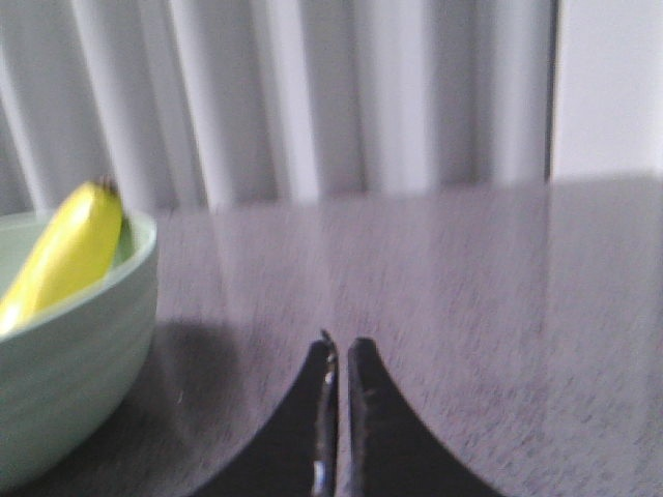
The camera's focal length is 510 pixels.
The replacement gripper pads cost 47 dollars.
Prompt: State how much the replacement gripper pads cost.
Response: The replacement gripper pads cost 47 dollars.

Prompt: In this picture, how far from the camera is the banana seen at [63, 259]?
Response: around 288 mm

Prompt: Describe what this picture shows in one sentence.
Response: A pale green bowl with a yellow, banana-like object in it sits at the left of a speckled grey surface, with a pale ridged backdrop behind and dark gripper fingertips at the bottom.

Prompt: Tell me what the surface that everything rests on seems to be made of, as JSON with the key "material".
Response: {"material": "speckled stone or a stone-like laminate"}

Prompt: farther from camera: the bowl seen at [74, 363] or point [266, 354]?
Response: point [266, 354]

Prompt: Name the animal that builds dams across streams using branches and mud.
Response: The beaver

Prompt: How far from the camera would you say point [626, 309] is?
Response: around 336 mm

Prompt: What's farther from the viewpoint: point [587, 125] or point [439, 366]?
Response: point [587, 125]

